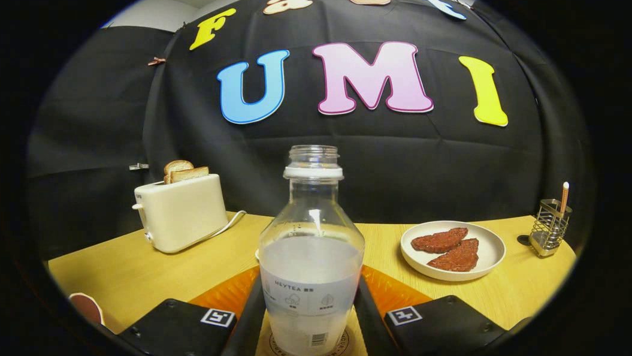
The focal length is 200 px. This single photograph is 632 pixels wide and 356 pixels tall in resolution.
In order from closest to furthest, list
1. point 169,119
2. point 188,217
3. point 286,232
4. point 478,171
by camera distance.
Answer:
point 286,232 < point 188,217 < point 478,171 < point 169,119

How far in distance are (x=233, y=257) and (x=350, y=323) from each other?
0.260 metres

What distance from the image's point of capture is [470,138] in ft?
1.425

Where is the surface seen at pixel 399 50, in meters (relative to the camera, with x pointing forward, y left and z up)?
(0.447, -0.263, 0.466)

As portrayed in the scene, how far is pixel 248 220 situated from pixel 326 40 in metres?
0.712

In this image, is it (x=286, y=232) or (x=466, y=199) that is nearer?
(x=286, y=232)

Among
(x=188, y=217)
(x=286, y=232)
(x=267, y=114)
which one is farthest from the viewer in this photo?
(x=267, y=114)

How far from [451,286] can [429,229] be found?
17.2cm

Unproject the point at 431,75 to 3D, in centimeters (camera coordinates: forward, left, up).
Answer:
(43.7, -34.8, 35.7)

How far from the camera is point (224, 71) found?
2.085 ft

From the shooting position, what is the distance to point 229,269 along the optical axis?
0.273m

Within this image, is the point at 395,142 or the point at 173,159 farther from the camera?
the point at 173,159

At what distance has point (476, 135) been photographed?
426 mm

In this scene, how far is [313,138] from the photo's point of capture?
1.892ft

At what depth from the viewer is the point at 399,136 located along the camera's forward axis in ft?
1.646

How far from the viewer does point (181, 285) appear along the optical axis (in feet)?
0.704

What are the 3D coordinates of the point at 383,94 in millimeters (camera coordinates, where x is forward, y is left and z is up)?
(494, -192, 274)

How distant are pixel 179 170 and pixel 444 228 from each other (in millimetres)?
595

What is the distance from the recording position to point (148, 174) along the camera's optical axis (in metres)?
0.778

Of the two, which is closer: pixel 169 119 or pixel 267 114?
pixel 267 114

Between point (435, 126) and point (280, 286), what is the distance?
0.570 metres

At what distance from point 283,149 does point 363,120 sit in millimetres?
266

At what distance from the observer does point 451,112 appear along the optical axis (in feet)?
1.447
